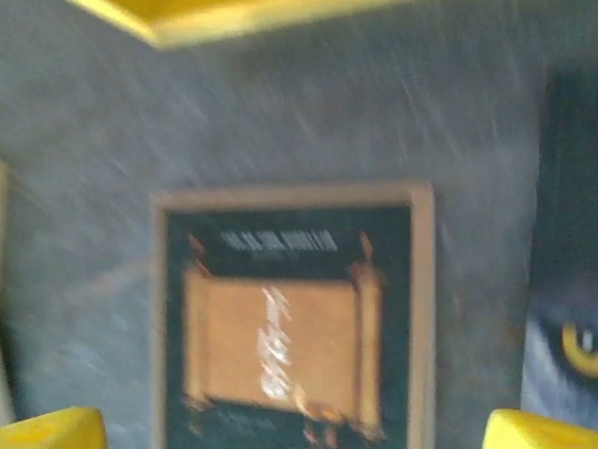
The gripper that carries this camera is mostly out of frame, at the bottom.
Along the gripper's pointing direction, the brown book @ (289, 362) lies ahead of the fingertips by 5.1in.
